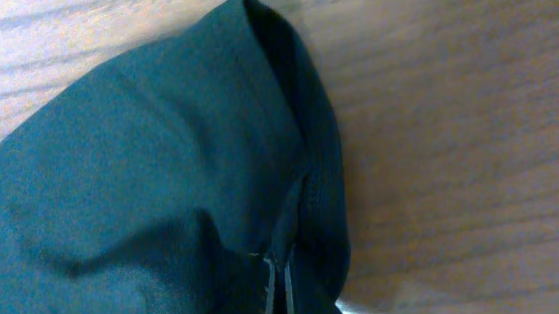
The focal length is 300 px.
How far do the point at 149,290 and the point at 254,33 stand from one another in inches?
3.94

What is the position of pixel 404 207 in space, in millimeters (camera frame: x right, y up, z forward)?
(38, -15, 91)

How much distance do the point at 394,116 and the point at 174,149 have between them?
0.07m

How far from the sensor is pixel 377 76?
91 mm

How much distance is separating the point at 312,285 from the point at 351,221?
0.113ft

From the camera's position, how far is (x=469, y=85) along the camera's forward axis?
0.277 ft

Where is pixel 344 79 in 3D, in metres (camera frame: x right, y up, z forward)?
(0.021, 0.024, 0.093)

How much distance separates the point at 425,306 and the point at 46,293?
0.15m

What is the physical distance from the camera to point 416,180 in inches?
3.52

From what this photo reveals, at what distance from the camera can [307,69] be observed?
95mm

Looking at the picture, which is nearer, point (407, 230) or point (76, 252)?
point (407, 230)

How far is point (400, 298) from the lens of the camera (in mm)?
92

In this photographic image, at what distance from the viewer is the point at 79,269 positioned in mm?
122

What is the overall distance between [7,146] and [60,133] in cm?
2.9

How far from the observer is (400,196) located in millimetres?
91

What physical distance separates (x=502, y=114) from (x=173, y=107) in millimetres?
102

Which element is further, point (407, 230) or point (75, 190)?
point (75, 190)

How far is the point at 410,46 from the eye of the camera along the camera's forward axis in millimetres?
88

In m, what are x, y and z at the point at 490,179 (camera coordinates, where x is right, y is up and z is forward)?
(0.060, -0.006, 0.084)

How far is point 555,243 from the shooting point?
0.08 meters

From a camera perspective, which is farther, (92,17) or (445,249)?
(92,17)
